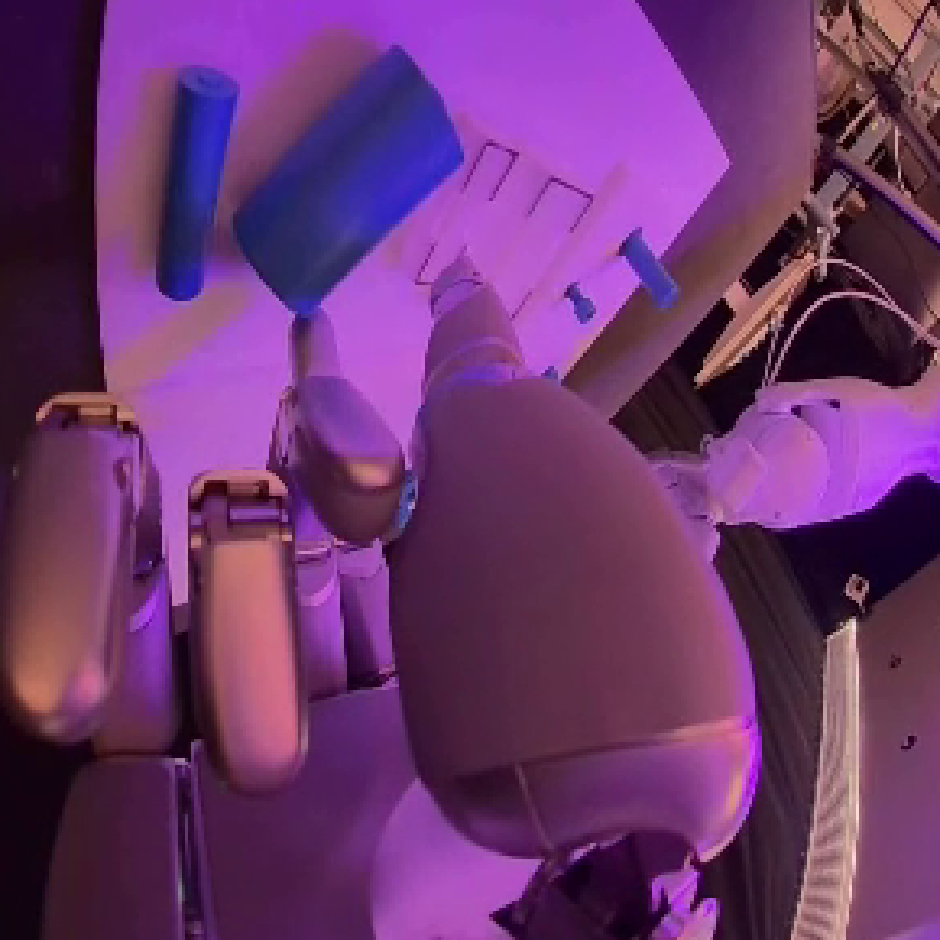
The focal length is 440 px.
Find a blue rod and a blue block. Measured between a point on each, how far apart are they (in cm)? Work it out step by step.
Blue rod: at (192, 183), depth ≈ 9.4 cm
Blue block: at (345, 176), depth ≈ 10.1 cm
Offset across the image ≈ 3.8 cm
Depth offset = 10.1 − 9.4 = 0.7 cm
Distance = √(offset across the image² + depth offset²) = √(3.8² + 0.7²) = 3.9 cm
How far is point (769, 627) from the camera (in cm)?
165.0
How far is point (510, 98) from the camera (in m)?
0.136
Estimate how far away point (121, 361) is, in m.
0.126
